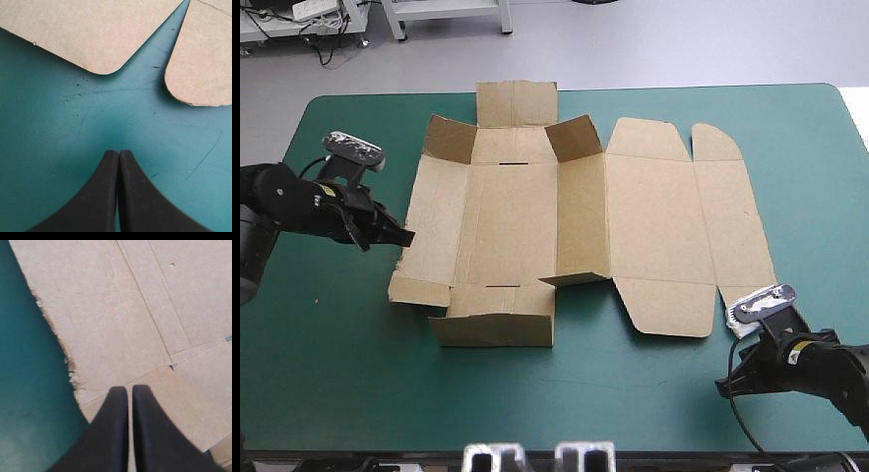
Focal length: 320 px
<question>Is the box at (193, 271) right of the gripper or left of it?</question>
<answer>right</answer>
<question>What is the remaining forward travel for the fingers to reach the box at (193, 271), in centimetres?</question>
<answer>22.1</answer>
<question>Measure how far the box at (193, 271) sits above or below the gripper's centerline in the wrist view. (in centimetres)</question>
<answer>up 0.9</answer>
